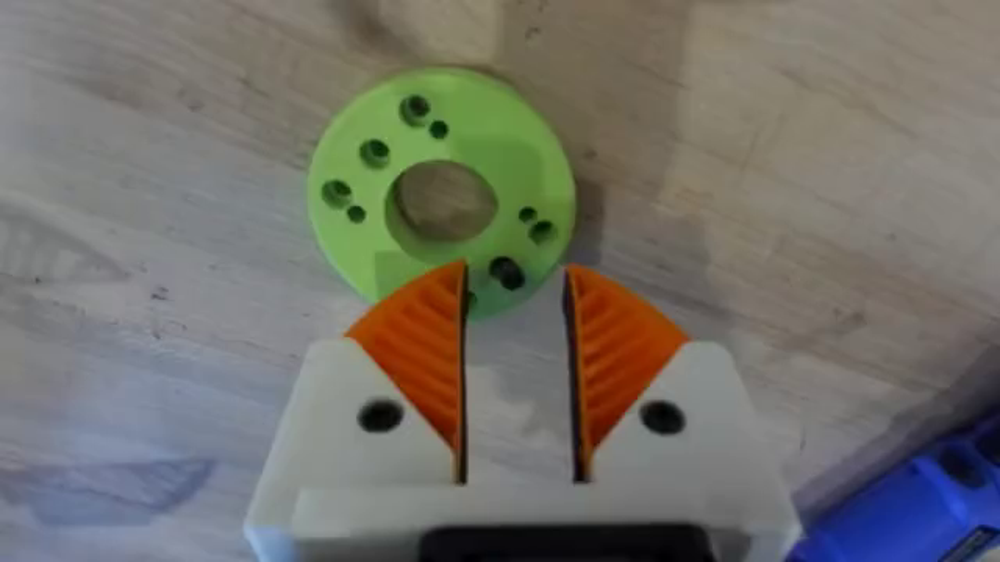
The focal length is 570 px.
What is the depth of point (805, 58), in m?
0.185
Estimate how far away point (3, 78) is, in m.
0.186
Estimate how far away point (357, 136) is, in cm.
17.6
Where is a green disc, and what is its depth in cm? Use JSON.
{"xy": [442, 114], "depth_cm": 17.4}
